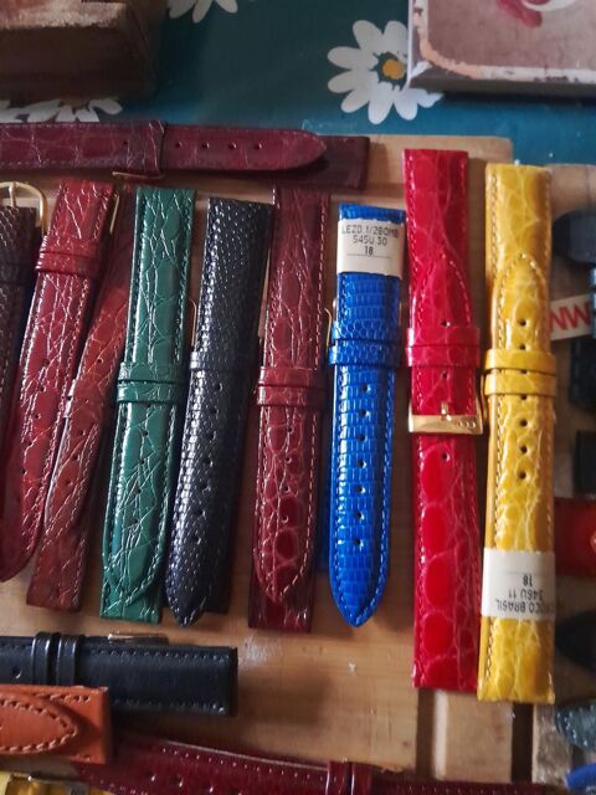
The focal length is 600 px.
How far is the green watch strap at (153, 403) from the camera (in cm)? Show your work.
Endpoints: (172, 188), (128, 620)
True size ≈ 11.8 cm
Size in pixels = √((172 - 128)² + (620 - 188)²) = 434 px
Distance = focal length × true size / size in pixels = 600 × 11.8 / 434 = 16.3 cm
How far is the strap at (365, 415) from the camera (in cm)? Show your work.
Endpoints: (370, 205), (354, 628)
True size ≈ 11.5 cm
Size in pixels = √((370 - 354)² + (628 - 205)²) = 423 px
Distance = focal length × true size / size in pixels = 600 × 11.5 / 423 = 16.3 cm
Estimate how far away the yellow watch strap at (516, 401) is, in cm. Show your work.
Endpoints: (516, 163), (516, 703)
True size ≈ 14.6 cm
Size in pixels = 703 - 163 = 540 px
Distance = focal length × true size / size in pixels = 600 × 14.6 / 540 = 16.2 cm
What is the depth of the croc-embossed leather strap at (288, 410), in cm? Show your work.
Endpoints: (299, 189), (279, 631)
True size ≈ 12.0 cm
Size in pixels = √((299 - 279)² + (631 - 189)²) = 442 px
Distance = focal length × true size / size in pixels = 600 × 12.0 / 442 = 16.3 cm
